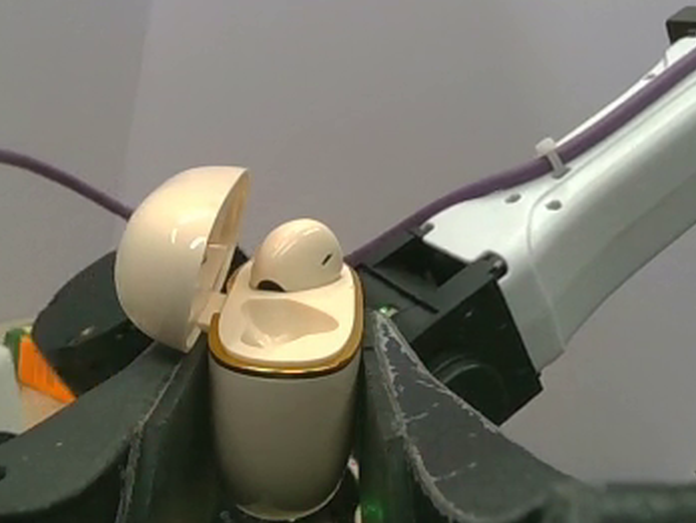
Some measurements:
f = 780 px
**How far does point [79, 135] lie from the point of view of this shot? In centimeters, please. Digits only.**
94.4

**How much distance separates the camera from point [161, 165]? In centimeters, please. Digits only.**
100.4

**Between point [430, 453] and point [596, 13], how much farther out is the latter? In centimeters, please. Digits only.**
66.3

**Checking: how far is point [622, 31] from my camera right now? In centimeters, please. Digits only.**
73.9

**Estimate how far from the lens point [271, 215] is. In centimeters, please. Digits only.**
93.9

**Point [442, 149] is less than 50 cm from camera, true? (Y/N)**
N

**Could you work out the distance between point [79, 135] and point [271, 215]? In centimeters, please. Digits only.**
25.9

